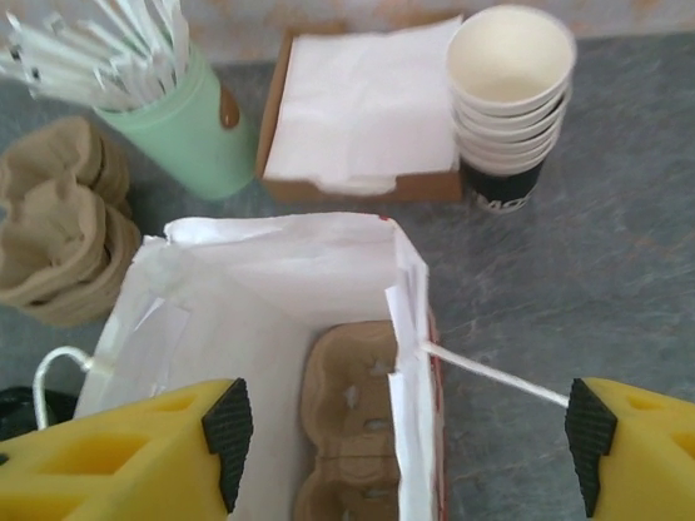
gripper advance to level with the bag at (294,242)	15.2cm
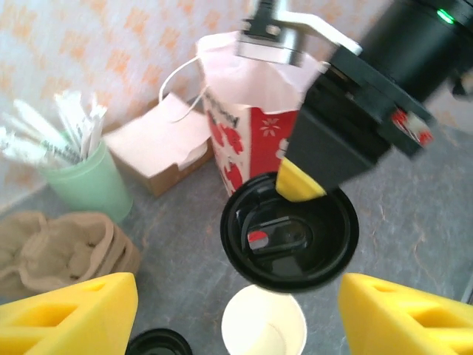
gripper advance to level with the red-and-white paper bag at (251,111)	24.4cm
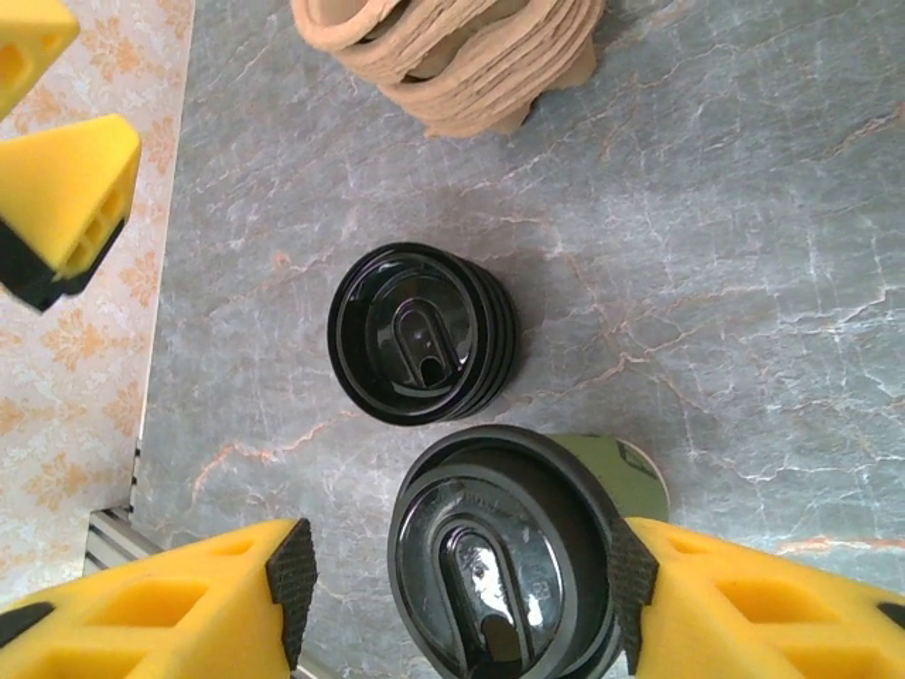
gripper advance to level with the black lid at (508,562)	5.0cm
